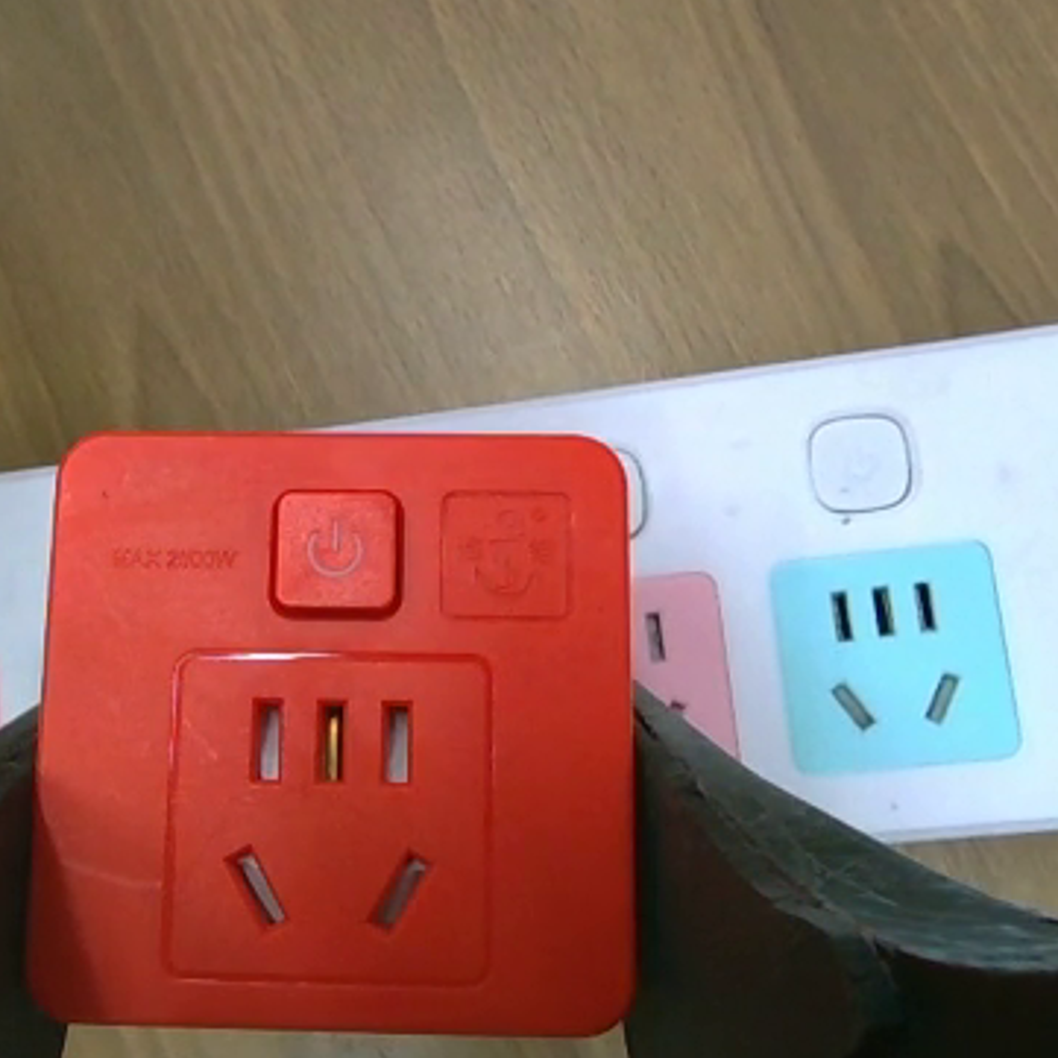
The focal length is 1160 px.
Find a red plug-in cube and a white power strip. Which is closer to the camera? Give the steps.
Red plug-in cube: pixel (335, 716), depth ≈ 11.5 cm
White power strip: pixel (974, 584), depth ≈ 17.7 cm
Compare the depths: 11.5 < 17.7
Answer: red plug-in cube
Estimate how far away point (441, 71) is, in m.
0.23
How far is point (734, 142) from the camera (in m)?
0.22
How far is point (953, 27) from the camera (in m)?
0.22
